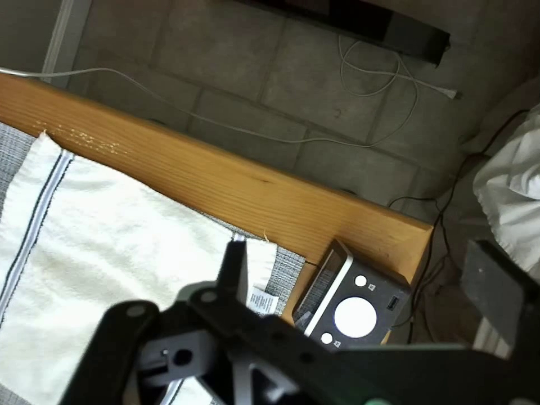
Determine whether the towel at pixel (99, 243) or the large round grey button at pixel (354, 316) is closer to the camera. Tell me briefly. Closer: the large round grey button
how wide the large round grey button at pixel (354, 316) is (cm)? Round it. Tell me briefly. I'd put it at 4 centimeters.
